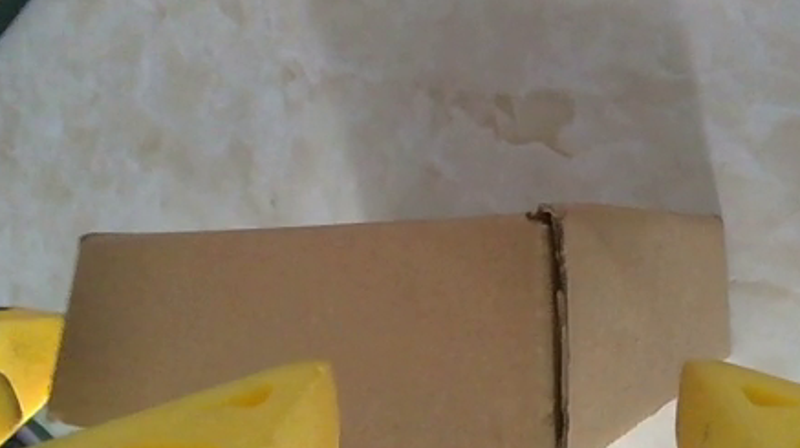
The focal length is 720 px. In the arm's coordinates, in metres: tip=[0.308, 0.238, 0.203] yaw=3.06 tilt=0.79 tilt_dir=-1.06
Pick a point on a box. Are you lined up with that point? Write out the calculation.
Box: at (341, 339)
Going straight down, the gripper lands at: (766, 302)
Offset right in the image ~ -0.062 m
Offset up in the image ~ 0.001 m
Image right, in the arm's axes = (cos(yaw), sin(yaw)) = (cos(3.06), sin(3.06)) = (-0.997, 0.082)
Image up, in the arm's axes = (-sin(yaw), cos(yaw)) = (-0.082, -0.997)
Move = offset right * image right + offset up * image up = -0.062 * (-0.997, 0.082) + 0.001 * (-0.082, -0.997) = (0.062, -0.006) m
New position = tip + move = (0.308, 0.238) + (0.062, -0.006) = (0.370, 0.232) m
Length of the move = sqrt(0.062**2 + (-0.006)**2) = 0.062 m
Lined up (within 0.02 m)? 0.062 >= 0.02, so no
